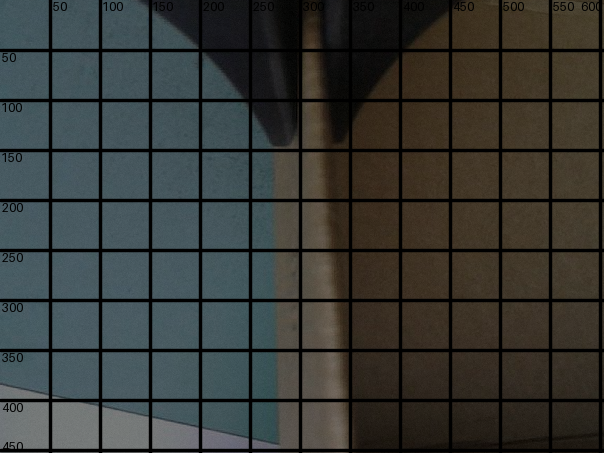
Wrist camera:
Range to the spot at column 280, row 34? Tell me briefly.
Maybe 7.8 centimetres.
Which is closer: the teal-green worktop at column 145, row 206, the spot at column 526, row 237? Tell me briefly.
The spot at column 526, row 237, it seems.
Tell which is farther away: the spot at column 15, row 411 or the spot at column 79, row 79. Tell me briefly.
The more distant is the spot at column 15, row 411.
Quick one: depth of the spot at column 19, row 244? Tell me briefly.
That's 46.2 centimetres.
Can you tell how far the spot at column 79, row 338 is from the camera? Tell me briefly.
It's roughly 50.0 centimetres from the lens.
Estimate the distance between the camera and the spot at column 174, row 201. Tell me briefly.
About 45.5 centimetres from the camera.
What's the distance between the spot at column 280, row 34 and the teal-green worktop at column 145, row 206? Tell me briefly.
Somewhere around 40.1 centimetres.
